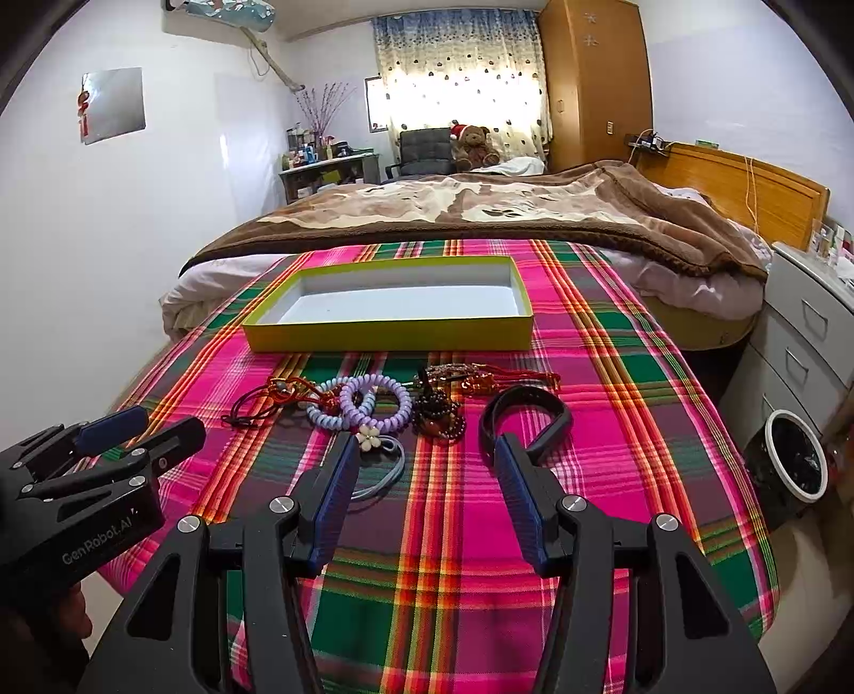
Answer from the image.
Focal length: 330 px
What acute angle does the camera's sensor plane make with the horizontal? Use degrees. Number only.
55
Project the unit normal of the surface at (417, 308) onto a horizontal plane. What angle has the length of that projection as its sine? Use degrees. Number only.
0
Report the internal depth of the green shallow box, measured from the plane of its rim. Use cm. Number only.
3.1
